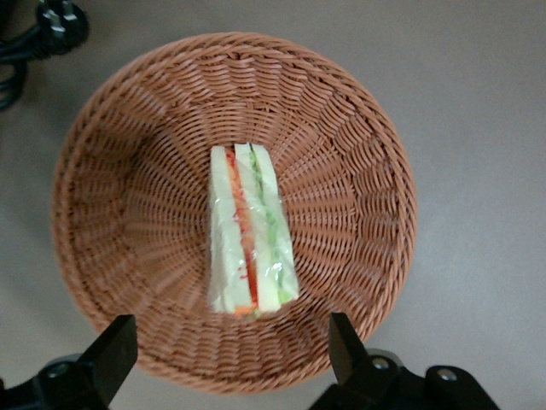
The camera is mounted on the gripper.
hey, could you tell me where the sandwich is compared to the gripper's fingertips? i'd like x, y, z in inches, with the camera's axes being x right, y down, z forward.
(-0.3, -1.5, 2.7)
